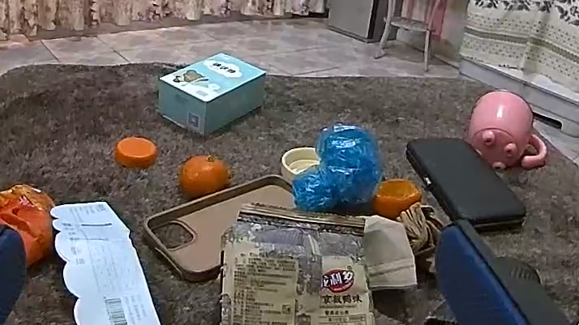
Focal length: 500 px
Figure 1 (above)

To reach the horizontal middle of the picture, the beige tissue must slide left.
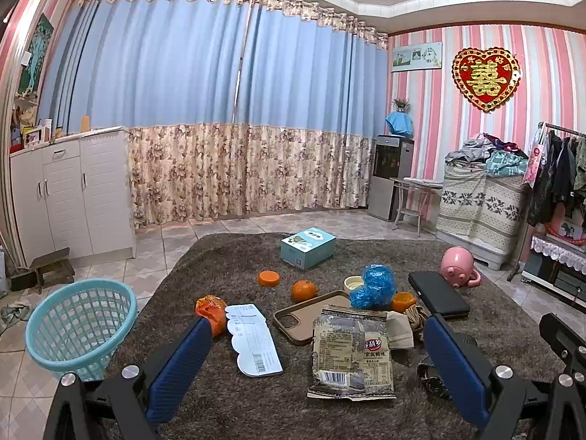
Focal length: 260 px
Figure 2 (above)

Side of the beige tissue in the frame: right.
